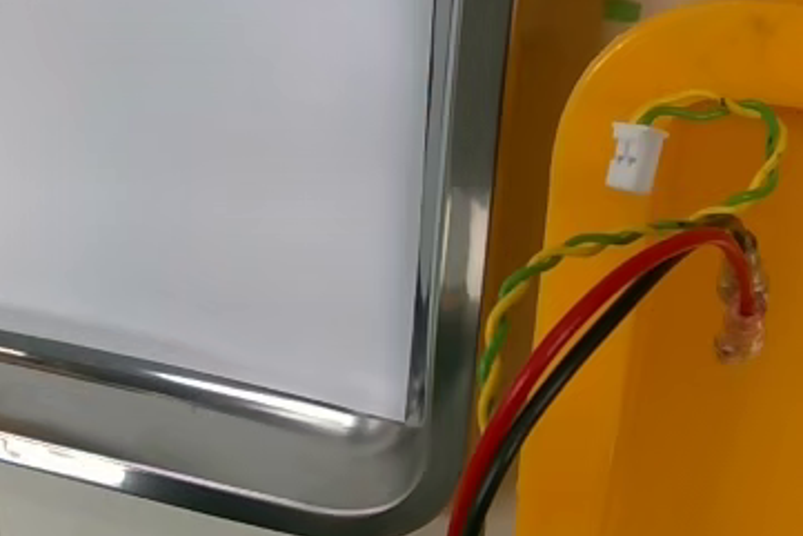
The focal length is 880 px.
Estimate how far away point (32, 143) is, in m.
0.243
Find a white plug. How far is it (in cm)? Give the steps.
Location: (637, 156)
Edge pixels: (630, 192), (640, 126)
Size in pixels = √((640 - 630)² + (192 - 126)²) = 67 px
Actual size ≈ 1.0 cm
Depth = focal length · actual size / size in pixels = 880 · 1.0 / 67 = 13.1 cm
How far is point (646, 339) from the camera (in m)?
0.219
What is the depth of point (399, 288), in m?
0.230
